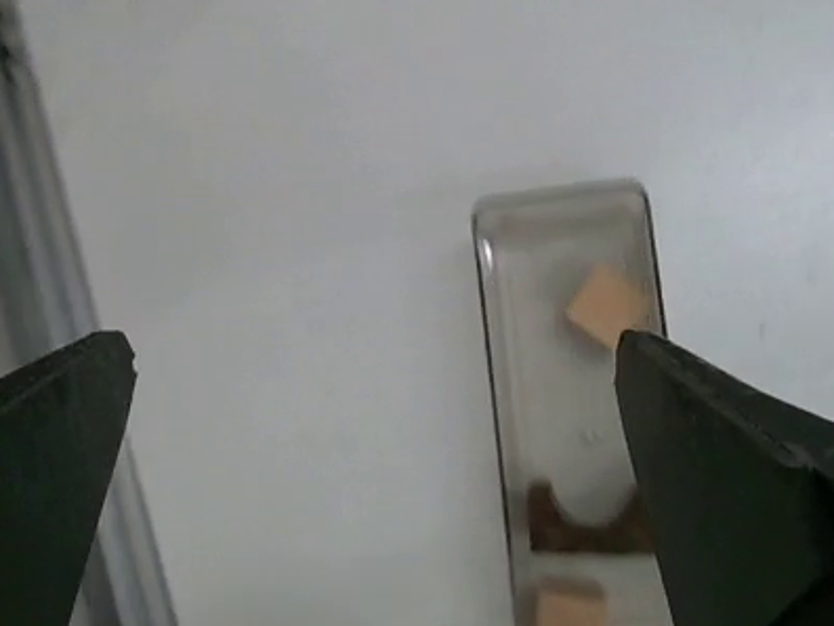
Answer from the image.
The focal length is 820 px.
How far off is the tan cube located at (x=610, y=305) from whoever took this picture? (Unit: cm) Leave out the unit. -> 40.4
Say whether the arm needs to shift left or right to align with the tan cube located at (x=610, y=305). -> right
